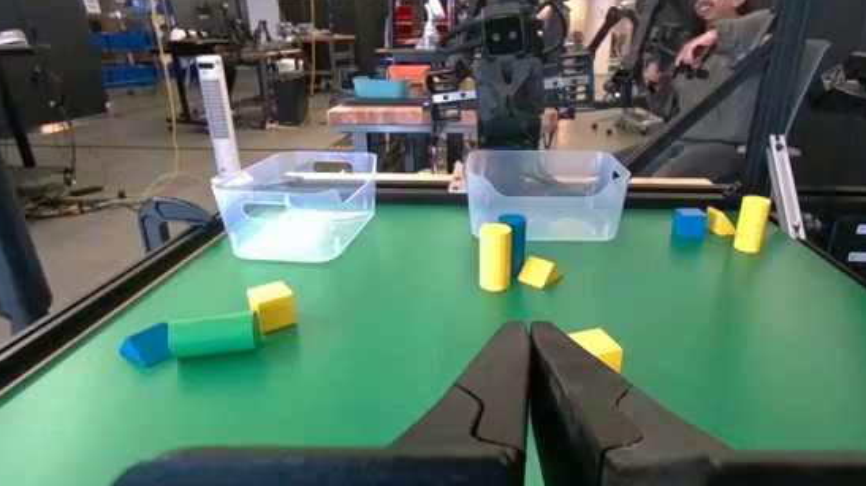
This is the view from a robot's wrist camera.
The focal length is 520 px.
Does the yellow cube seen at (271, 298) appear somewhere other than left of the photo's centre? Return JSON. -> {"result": "no"}
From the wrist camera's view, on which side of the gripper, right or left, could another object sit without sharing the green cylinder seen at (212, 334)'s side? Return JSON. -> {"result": "right"}
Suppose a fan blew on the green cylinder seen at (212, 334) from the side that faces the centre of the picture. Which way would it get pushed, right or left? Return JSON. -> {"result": "left"}
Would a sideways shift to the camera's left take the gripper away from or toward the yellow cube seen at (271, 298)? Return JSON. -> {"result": "toward"}
